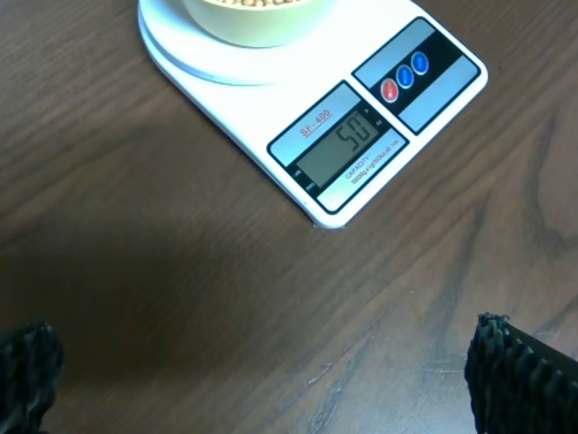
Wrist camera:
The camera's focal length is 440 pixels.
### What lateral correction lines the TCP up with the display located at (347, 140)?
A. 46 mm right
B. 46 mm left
A

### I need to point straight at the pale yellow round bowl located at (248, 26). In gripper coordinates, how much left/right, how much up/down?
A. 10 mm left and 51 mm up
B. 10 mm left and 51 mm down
A

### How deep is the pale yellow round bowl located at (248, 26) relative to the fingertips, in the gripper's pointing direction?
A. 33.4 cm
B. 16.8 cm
B

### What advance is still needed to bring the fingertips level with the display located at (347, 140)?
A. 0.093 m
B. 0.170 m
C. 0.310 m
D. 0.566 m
B

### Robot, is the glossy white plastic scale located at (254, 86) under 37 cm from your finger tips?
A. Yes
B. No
A

